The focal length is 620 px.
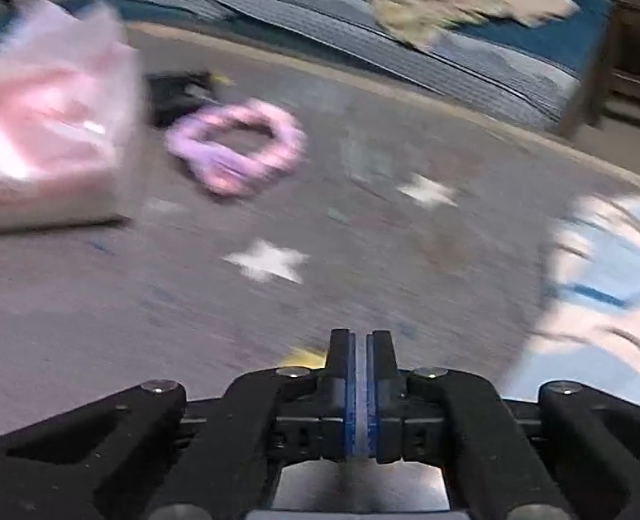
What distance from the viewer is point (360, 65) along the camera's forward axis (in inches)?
49.09

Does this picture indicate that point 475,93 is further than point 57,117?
Yes

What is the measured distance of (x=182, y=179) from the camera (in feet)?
1.004

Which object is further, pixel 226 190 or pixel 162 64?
pixel 162 64

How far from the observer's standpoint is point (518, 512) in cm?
6.2

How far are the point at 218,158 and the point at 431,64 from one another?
3.166 ft

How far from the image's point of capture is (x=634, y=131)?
1532mm

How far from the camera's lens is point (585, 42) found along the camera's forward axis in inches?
46.35

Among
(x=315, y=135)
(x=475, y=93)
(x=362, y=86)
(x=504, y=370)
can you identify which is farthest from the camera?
(x=475, y=93)

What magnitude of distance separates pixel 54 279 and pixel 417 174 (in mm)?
183

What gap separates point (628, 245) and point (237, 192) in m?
0.180

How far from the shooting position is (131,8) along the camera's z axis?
4.573 ft

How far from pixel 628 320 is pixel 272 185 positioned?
7.07 inches

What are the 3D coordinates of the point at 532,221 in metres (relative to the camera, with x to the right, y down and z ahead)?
(0.100, -0.017, 0.278)

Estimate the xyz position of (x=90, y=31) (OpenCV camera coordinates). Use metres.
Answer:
(-0.111, -0.106, 0.264)

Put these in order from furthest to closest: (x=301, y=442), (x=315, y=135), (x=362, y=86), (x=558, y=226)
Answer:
(x=362, y=86) → (x=315, y=135) → (x=558, y=226) → (x=301, y=442)

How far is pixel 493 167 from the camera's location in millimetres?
309

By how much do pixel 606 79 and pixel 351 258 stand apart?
148.2 cm

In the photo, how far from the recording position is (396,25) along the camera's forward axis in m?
1.190

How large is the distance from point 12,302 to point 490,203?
0.225 metres

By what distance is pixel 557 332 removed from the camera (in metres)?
0.209

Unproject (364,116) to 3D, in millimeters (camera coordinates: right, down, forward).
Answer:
(25, -82, 346)

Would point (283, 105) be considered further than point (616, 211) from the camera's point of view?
Yes
